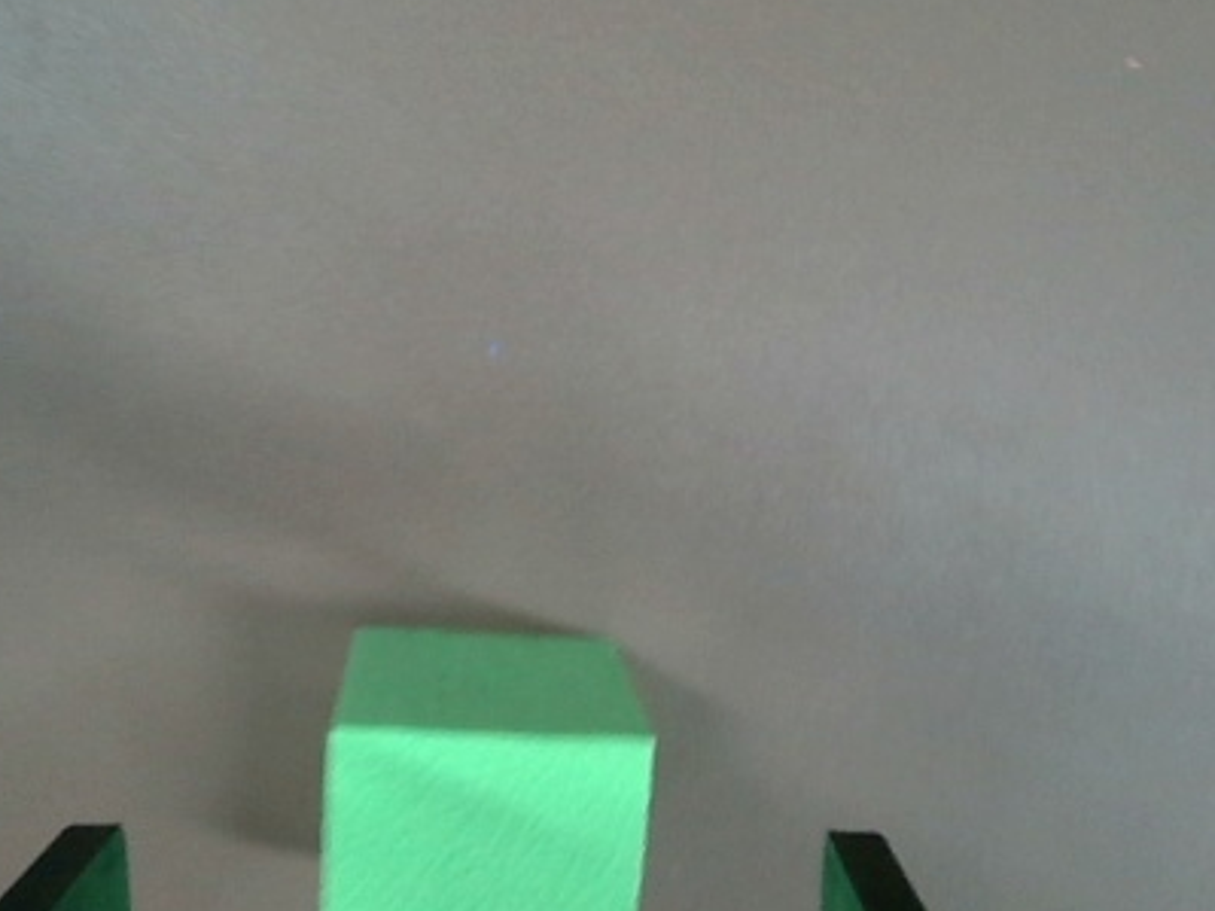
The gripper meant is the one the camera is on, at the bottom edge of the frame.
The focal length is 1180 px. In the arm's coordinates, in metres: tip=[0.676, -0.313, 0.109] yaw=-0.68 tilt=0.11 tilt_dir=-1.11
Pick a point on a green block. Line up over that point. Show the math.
Green block: pixel (485, 827)
Where the gripper would land: (463, 753)
Gap right in the image ≈ 0.004 m
Gap up in the image ≈ -0.014 m
Image right, in the arm's axes = (cos(yaw), sin(yaw)) = (cos(-0.68), sin(-0.68)) = (0.778, -0.629)
Image up, in the arm's axes = (-sin(yaw), cos(yaw)) = (0.629, 0.778)
Move = gap right × image right + gap up × image up = 0.004 × (0.778, -0.629) + (-0.014) × (0.629, 0.778) = (-0.006, -0.013) m
New position = tip + move = (0.676, -0.313) + (-0.006, -0.013) = (0.670, -0.326) m
Length of the move = √((-0.006)² + (-0.013)²) = 0.014 m
Lined up to begin with (within 0.02 m)? 0.014 < 0.02, so yes
